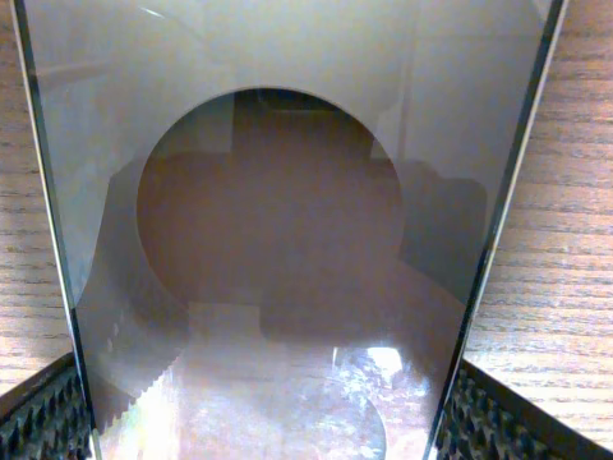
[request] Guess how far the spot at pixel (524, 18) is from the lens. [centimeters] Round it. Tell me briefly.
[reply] The camera sees the spot at pixel (524, 18) at a depth of 6 cm.
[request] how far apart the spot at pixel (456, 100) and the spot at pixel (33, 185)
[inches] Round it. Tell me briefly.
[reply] From the spot at pixel (456, 100) to the spot at pixel (33, 185) it is 3 in.
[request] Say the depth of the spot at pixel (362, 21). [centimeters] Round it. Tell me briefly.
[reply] Along the camera's viewing axis, the spot at pixel (362, 21) is 6 cm out.
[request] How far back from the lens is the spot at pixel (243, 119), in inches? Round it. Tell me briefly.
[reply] The distance from the camera to the spot at pixel (243, 119) is 3 in.
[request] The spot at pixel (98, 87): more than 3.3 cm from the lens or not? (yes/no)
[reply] yes
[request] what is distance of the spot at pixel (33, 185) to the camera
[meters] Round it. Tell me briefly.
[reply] Looking through the camera, the spot at pixel (33, 185) is about 0.07 m away.
